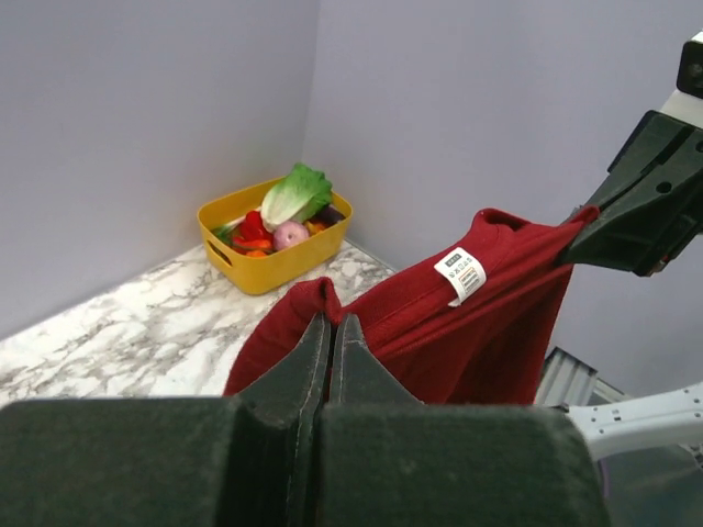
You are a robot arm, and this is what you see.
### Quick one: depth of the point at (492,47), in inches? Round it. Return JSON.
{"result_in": 29}

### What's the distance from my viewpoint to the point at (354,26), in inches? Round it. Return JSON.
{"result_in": 34}

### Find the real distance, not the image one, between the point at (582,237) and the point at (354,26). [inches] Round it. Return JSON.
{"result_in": 30}

